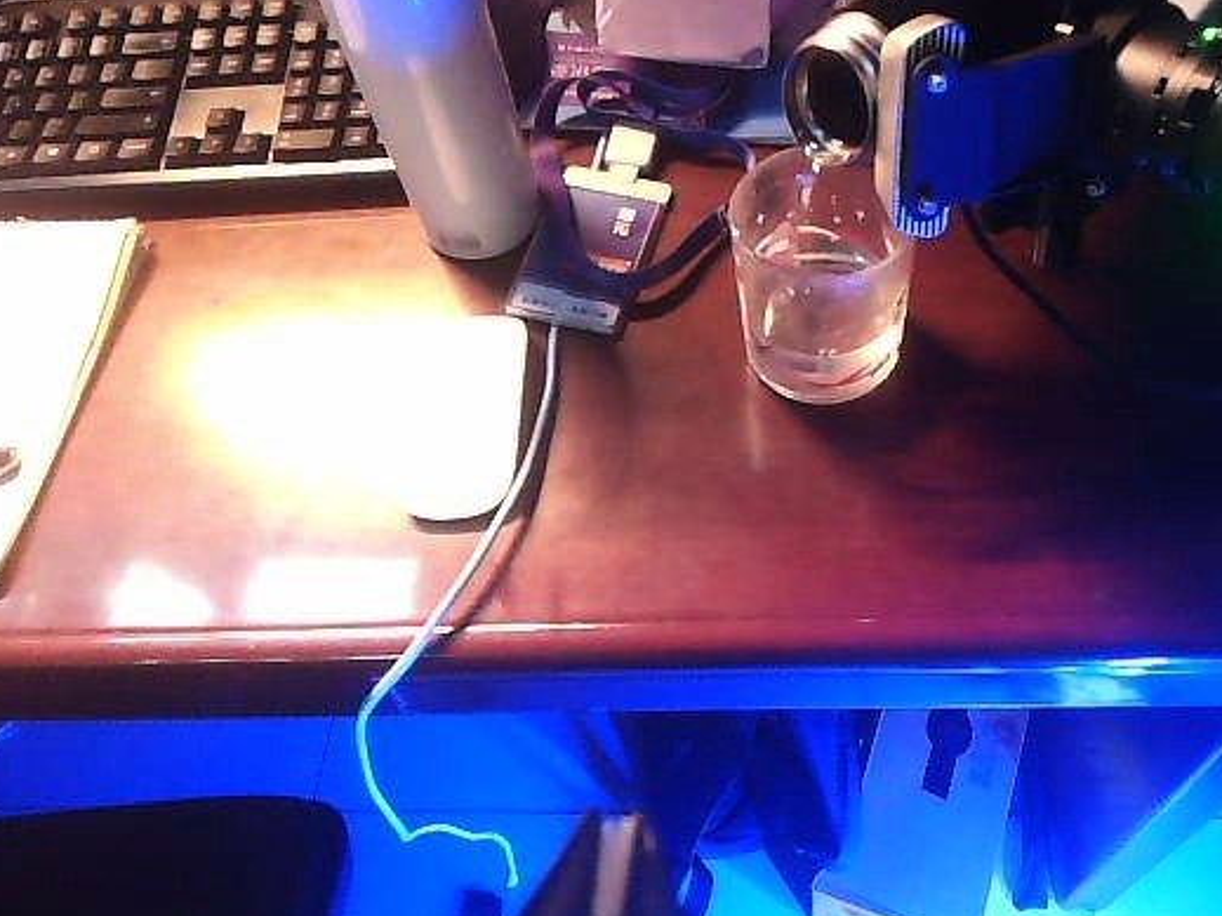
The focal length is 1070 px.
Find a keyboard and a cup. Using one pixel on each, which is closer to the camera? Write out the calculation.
Keyboard: pixel (125, 93), depth ≈ 61.5 cm
Cup: pixel (801, 224), depth ≈ 48.8 cm
Comparison: 48.8 < 61.5
Answer: cup
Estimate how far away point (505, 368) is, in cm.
50.6
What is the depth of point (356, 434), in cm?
50.5
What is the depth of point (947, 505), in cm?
46.0
